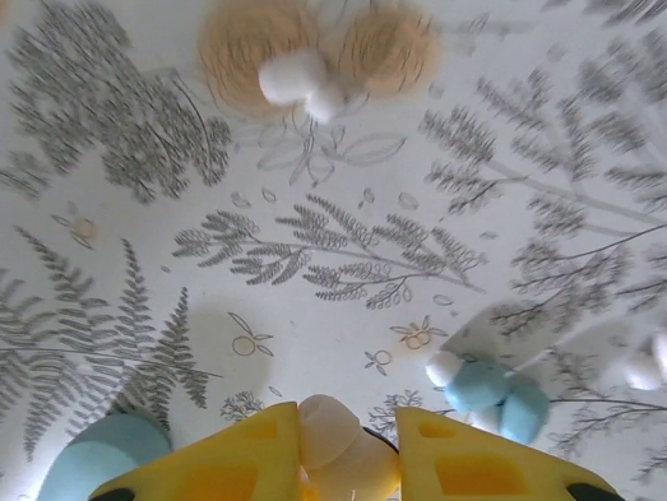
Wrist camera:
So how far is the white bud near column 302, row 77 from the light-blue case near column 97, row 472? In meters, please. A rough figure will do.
0.15 meters
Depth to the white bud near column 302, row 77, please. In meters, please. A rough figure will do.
0.15 meters
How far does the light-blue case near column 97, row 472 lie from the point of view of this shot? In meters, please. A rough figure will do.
0.18 meters
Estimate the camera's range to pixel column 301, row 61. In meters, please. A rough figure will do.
0.15 meters
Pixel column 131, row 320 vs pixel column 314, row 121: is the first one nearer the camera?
no
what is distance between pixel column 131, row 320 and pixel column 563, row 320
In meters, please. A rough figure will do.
0.16 meters
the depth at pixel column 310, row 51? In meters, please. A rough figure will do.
0.16 meters
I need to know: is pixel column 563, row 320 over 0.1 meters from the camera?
yes
